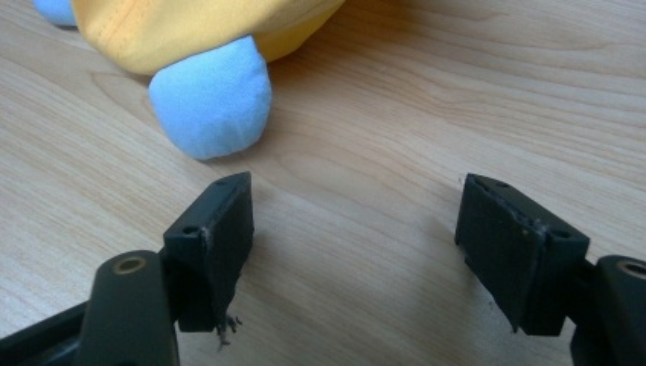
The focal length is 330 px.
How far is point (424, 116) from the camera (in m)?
0.135
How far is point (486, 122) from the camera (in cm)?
13.3
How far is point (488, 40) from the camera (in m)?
0.161
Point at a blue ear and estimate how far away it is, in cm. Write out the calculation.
Pixel: (212, 89)
Edge pixels: (198, 54), (233, 151)
Size in pixels = √((233 - 198)² + (151 - 54)²) = 103 px
Actual size ≈ 3.2 cm
Depth = focal length × actual size / size in pixels = 330 × 3.2 / 103 = 10.3 cm
